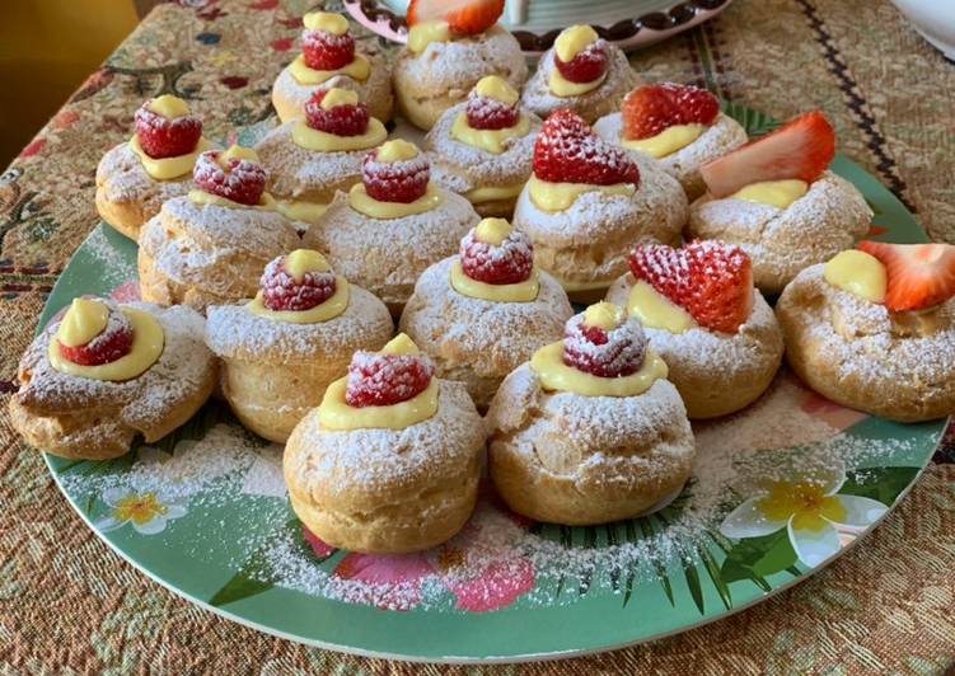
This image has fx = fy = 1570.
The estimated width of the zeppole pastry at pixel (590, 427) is 6.5 centimetres.
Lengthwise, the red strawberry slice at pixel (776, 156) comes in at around 5.0 centimetres.
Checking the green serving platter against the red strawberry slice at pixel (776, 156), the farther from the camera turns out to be the red strawberry slice.
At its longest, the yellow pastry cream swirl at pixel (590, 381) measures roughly 4.0 centimetres.
